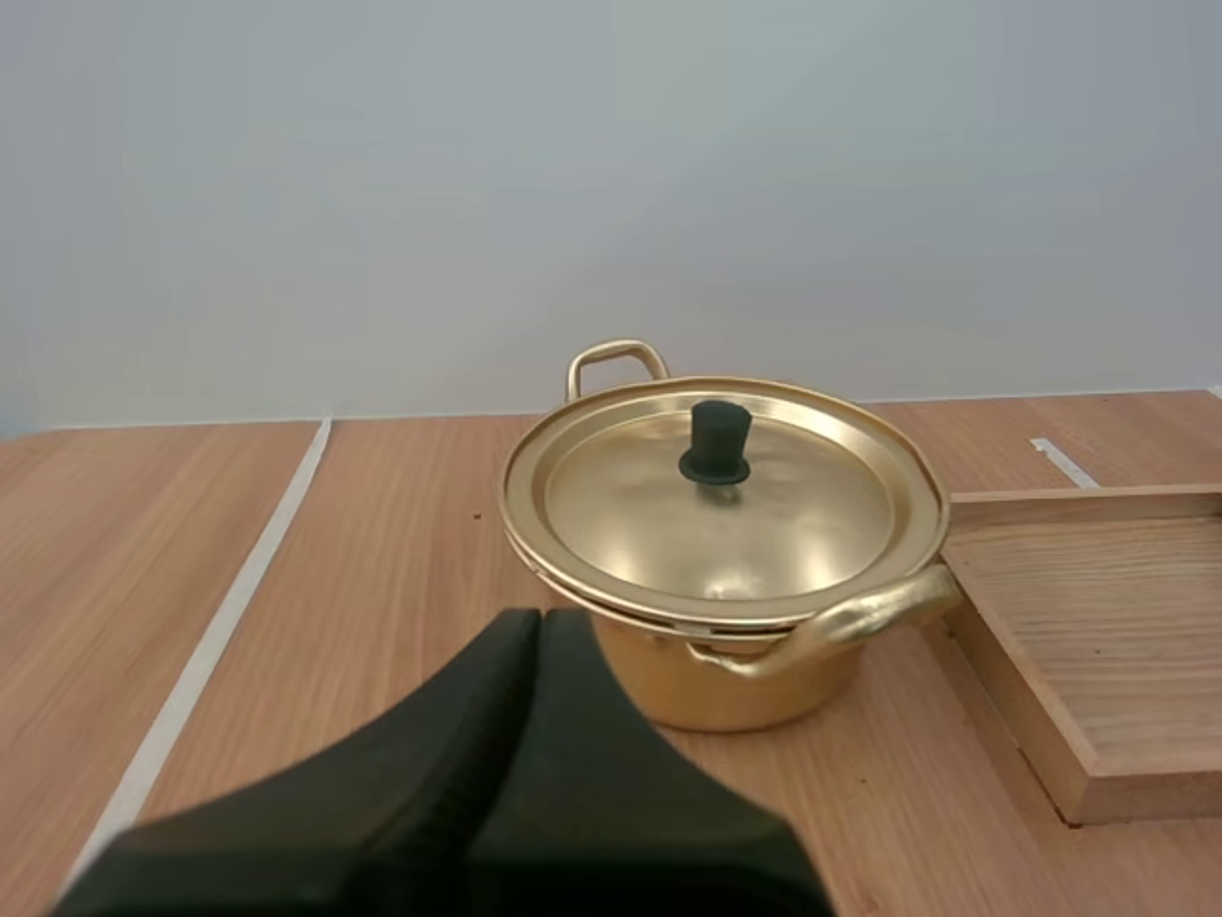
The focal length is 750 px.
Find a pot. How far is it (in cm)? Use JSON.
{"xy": [745, 526], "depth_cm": 26.1}
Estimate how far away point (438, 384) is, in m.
0.484
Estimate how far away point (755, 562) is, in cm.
24.7
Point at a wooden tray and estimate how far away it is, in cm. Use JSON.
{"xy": [1089, 631], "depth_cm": 30.8}
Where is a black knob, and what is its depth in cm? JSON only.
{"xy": [715, 459], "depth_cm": 27.9}
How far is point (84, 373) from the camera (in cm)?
46.5
